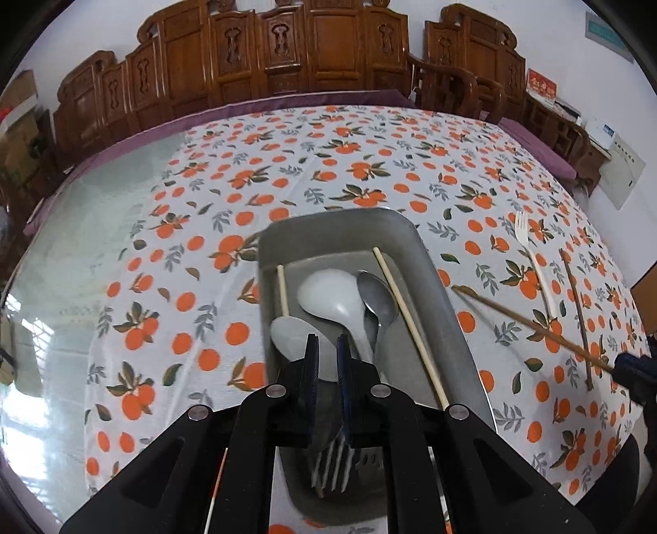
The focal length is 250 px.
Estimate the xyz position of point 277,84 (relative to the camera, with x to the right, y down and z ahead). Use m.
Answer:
(-0.229, -0.889, 0.879)

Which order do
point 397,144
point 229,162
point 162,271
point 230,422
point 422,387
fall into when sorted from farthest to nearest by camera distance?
point 397,144, point 229,162, point 162,271, point 422,387, point 230,422

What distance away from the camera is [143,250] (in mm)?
251

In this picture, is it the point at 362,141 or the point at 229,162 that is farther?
the point at 362,141

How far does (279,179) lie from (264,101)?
84.2 cm

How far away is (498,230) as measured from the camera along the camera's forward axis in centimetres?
26.8

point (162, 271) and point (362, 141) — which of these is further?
point (362, 141)

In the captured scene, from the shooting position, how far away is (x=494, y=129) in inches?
20.04

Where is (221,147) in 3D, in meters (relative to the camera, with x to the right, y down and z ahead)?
(-0.195, -0.241, 0.386)

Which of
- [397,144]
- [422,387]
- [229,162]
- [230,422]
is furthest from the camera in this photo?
[397,144]

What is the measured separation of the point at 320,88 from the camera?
3.002 feet

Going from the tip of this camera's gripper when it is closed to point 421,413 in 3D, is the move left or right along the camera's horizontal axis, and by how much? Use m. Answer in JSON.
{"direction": "right", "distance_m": 0.031}

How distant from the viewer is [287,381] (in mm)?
88

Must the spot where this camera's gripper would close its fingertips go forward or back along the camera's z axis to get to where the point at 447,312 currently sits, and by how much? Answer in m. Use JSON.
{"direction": "forward", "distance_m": 0.027}

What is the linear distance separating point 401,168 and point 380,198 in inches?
3.49

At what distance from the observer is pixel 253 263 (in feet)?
0.779

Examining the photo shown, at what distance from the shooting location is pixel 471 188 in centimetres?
31.4

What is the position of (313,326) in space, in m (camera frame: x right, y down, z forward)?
(-0.011, 0.035, 0.189)

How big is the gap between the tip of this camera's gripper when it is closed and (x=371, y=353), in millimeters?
56

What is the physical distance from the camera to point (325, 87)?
36.00 inches

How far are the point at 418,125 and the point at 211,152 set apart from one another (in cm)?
42.1

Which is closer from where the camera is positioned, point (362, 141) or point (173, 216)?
point (173, 216)

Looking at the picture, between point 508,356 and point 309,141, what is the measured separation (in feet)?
1.350

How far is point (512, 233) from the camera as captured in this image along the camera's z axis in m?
0.266

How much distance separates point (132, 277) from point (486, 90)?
46.71 inches

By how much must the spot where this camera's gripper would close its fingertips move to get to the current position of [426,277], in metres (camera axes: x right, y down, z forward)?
(0.075, -0.036, 0.051)

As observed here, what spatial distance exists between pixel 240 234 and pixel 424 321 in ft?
0.665
